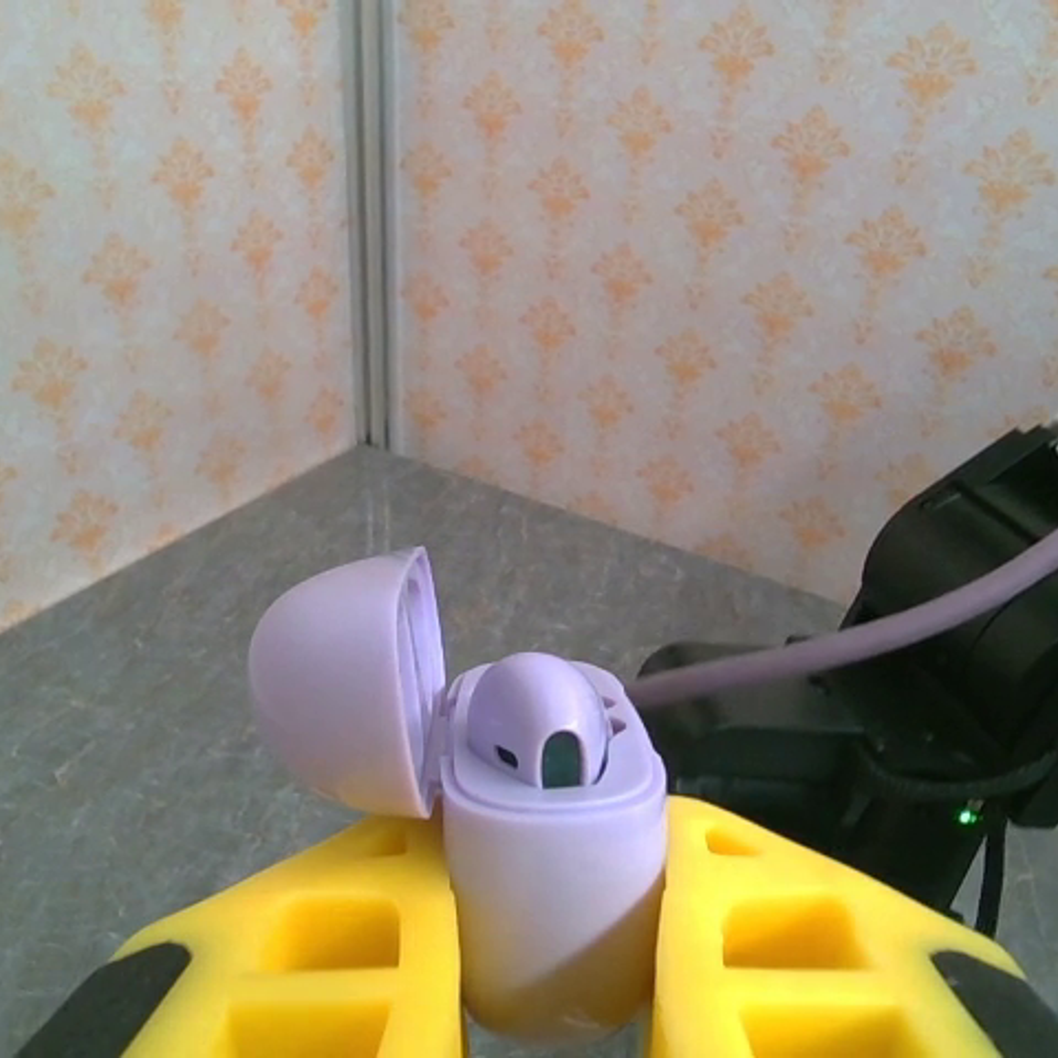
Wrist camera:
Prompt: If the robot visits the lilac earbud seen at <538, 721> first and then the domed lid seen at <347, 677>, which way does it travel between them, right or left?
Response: left

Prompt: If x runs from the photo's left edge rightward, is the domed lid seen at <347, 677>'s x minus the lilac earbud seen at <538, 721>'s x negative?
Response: yes

